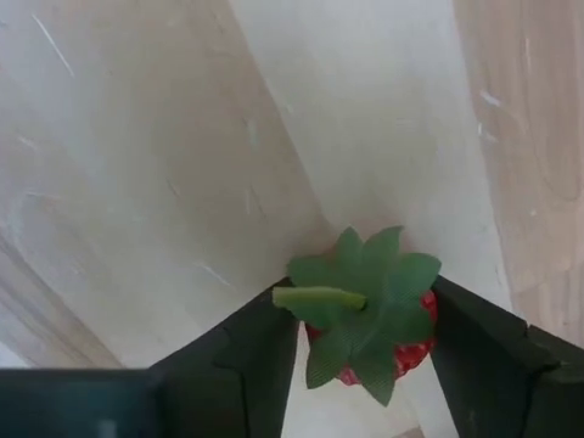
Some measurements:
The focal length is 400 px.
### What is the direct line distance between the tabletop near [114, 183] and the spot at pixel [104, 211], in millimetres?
7 mm

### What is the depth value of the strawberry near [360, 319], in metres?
0.085 m

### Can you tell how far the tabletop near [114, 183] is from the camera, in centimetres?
9.1 cm

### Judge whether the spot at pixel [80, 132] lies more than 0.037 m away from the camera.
yes

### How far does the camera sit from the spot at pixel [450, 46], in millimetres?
87 mm

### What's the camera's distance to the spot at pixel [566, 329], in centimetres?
13.3 cm

